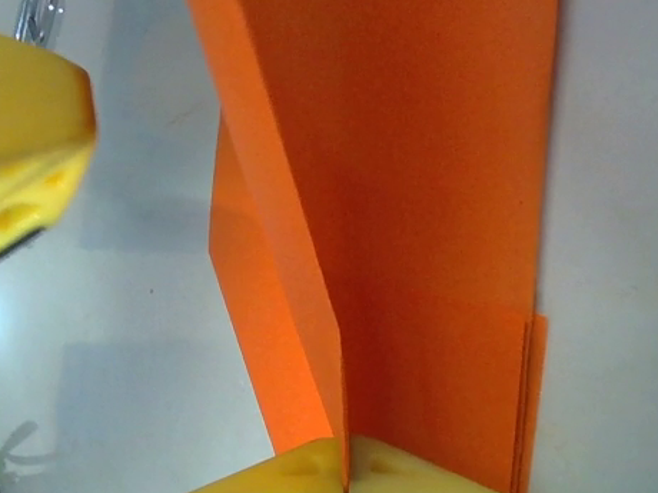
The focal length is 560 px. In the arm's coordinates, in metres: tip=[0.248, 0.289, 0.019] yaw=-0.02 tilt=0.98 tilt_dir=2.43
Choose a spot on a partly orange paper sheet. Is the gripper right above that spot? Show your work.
Partly orange paper sheet: at (381, 52)
Where the gripper would land: (386, 458)
Error right in the picture ≈ 0.011 m
Error up in the picture ≈ 0.068 m
Picture right, in the arm's axes = (cos(yaw), sin(yaw)) = (cos(-0.02), sin(-0.02)) = (1.000, -0.020)
Picture up, in the arm's axes = (-sin(yaw), cos(yaw)) = (0.020, 1.000)
Move = error right × picture right + error up × picture up = 0.011 × (1.000, -0.020) + 0.068 × (0.020, 1.000) = (0.012, 0.068) m
Target = tip + move = (0.248, 0.289) + (0.012, 0.068) = (0.260, 0.357) m
Distance to move = √(0.012² + 0.068²) = 0.069 m
Lined up (within 0.02 m)? 0.069 ≥ 0.02, so no
